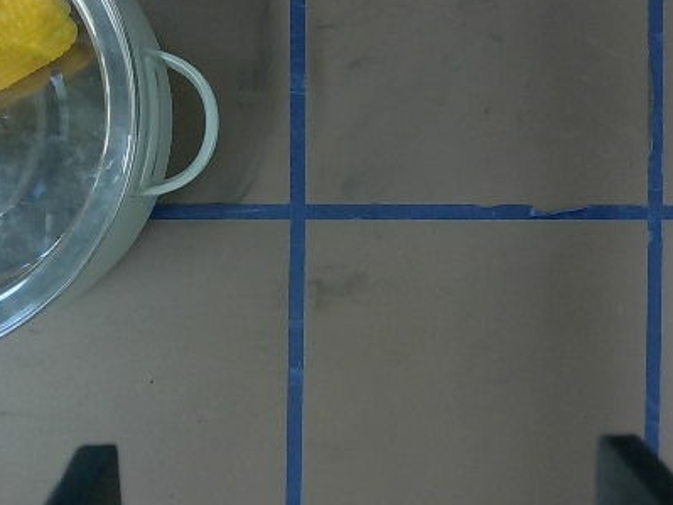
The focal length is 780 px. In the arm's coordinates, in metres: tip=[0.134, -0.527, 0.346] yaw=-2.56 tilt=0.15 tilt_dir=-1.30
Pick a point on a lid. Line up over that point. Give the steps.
Lid: at (5, 250)
Spot straight below the gripper: (291, 285)
Offset right in the picture ≈ -0.159 m
Offset up in the picture ≈ 0.029 m
Picture right, in the arm's axes = (cos(yaw), sin(yaw)) = (cos(-2.56), sin(-2.56)) = (-0.836, -0.549)
Picture up, in the arm's axes = (-sin(yaw), cos(yaw)) = (0.549, -0.836)
Move = offset right · picture right + offset up · picture up = -0.159 · (-0.836, -0.549) + 0.029 · (0.549, -0.836) = (0.149, 0.063) m
New position = tip + move = (0.134, -0.527) + (0.149, 0.063) = (0.283, -0.464) m
Length of the move = √(0.149² + 0.063²) = 0.162 m
Lined up before moving (within 0.02 m)? 0.162 ≥ 0.02, so no
